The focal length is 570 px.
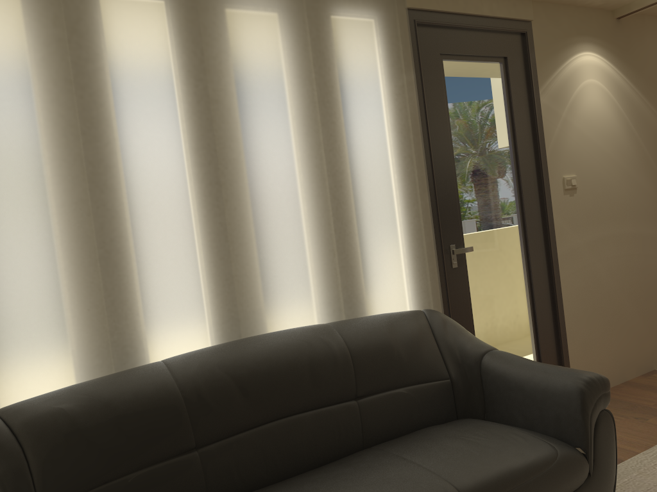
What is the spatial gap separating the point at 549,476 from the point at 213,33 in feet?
7.34

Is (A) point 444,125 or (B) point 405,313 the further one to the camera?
(A) point 444,125

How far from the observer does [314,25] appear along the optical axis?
278 centimetres

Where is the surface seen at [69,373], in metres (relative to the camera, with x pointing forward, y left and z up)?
(2.19, 1.00, -0.49)

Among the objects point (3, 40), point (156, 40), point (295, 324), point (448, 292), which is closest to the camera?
point (3, 40)

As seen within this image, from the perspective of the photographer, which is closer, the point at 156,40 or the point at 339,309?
the point at 156,40

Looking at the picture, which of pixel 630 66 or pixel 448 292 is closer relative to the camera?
pixel 448 292

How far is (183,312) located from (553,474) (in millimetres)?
1560

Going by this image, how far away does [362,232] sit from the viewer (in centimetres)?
289

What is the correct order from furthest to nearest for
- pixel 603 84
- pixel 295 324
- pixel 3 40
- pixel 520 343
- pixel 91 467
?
pixel 603 84 → pixel 520 343 → pixel 295 324 → pixel 3 40 → pixel 91 467

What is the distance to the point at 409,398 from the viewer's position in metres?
2.44

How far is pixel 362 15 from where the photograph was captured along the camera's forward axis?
2930 mm

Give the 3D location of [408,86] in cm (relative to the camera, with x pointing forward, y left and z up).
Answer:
(307, -43, 86)

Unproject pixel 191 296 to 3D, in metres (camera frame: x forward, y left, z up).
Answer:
(2.44, 0.59, -0.22)

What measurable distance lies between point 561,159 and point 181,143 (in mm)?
2495

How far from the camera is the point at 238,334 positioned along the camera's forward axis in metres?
2.54

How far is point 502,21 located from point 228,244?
2236mm

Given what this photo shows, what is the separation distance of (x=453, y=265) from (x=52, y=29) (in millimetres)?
2265

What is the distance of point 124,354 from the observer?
2.29m

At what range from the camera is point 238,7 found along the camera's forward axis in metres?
2.59

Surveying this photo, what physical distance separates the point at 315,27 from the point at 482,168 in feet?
4.36

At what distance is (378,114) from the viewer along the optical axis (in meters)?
2.96

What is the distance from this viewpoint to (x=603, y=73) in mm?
3957
